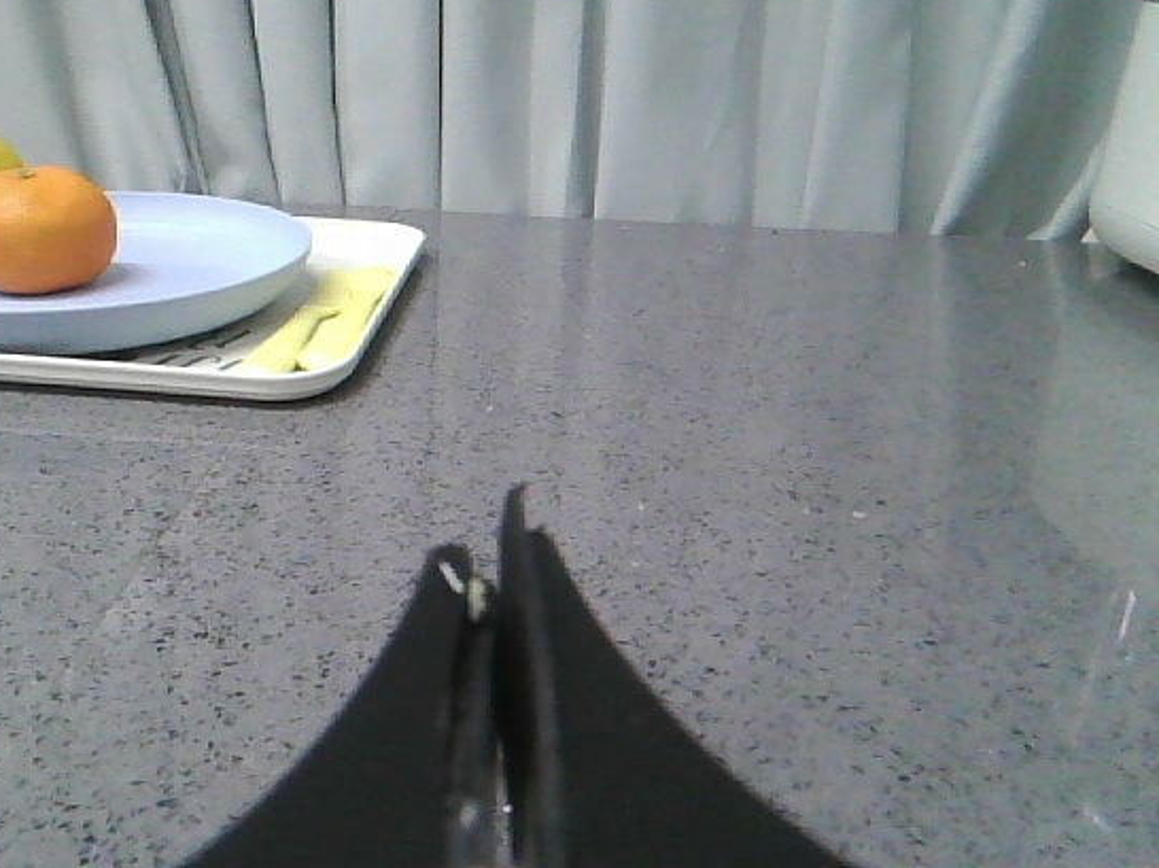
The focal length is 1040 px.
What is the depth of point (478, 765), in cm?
8.2
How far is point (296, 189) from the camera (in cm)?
78.3
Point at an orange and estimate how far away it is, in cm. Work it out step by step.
Position in the image: (35, 226)
Endpoints: (36, 166), (36, 293)
Size in pixels = 293 − 166 = 127 px
Real size ≈ 6.4 cm
Distance = focal length × real size ÷ size in pixels = 1040 × 6.4 ÷ 127 = 52.4 cm
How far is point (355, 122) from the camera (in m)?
0.760
